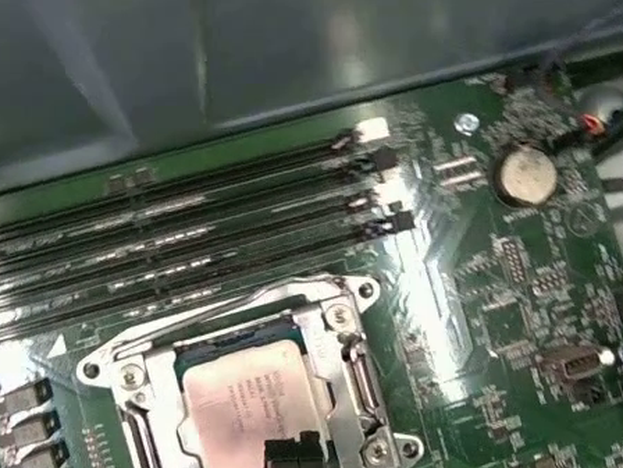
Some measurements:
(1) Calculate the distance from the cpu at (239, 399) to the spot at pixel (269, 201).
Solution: Roughly 2.5 inches.
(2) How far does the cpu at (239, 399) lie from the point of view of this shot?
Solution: Roughly 6.8 inches.
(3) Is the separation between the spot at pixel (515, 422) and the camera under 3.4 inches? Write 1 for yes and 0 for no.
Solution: 0
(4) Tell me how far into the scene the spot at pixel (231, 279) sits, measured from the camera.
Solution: Roughly 7.1 inches.
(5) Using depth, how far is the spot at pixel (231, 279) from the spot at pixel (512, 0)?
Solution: Roughly 4.4 inches.
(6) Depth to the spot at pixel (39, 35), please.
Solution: Roughly 3.6 inches.
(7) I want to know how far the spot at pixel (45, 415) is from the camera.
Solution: Roughly 6.5 inches.
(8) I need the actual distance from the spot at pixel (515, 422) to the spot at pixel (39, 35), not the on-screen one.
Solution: Roughly 7.3 inches.
